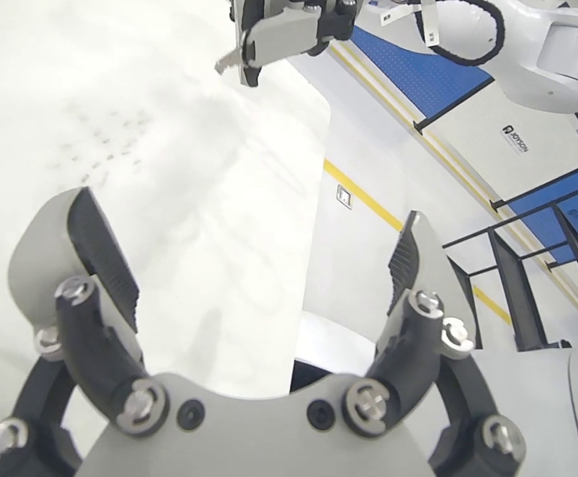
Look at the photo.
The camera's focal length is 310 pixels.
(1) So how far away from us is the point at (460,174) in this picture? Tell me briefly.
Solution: The point at (460,174) is at a depth of 3.54 m.
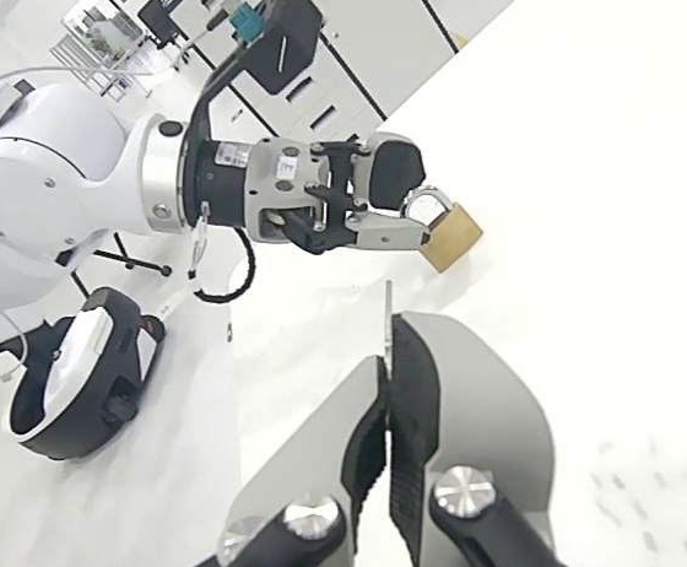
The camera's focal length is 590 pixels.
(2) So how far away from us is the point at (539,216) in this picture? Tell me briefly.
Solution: The point at (539,216) is at a depth of 0.40 m.
